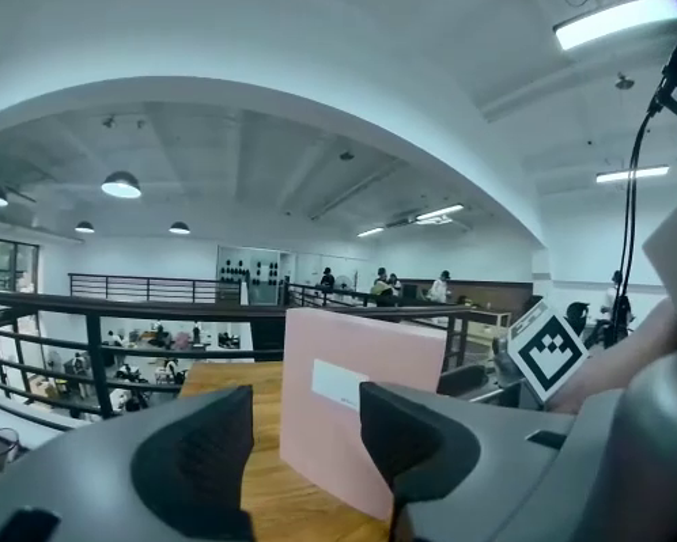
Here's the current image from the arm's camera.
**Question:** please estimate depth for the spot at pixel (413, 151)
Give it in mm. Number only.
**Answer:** 1423

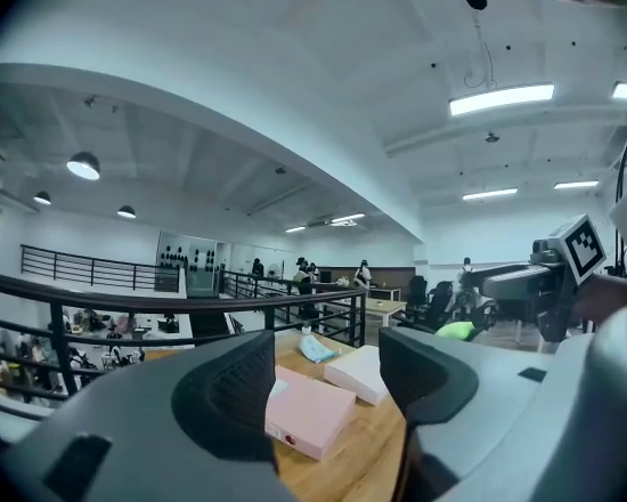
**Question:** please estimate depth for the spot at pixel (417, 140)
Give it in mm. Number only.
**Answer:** 2345

